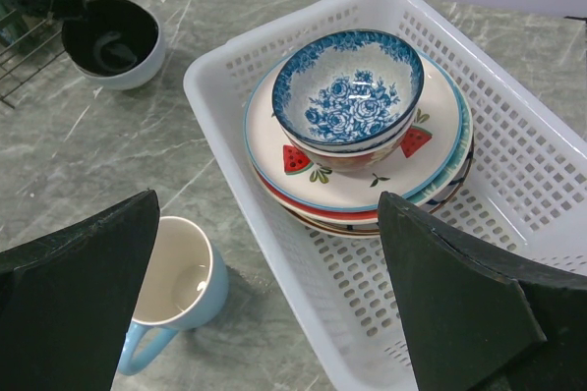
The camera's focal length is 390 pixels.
If one sentence says the light blue mug is not left of centre and another says the light blue mug is not right of centre, which sentence is wrong, the first or the second?
1) the first
2) the second
-> 1
After turning this image 90 degrees to the left, is the light blue mug in the bottom or top half?
1) top
2) bottom
-> 2
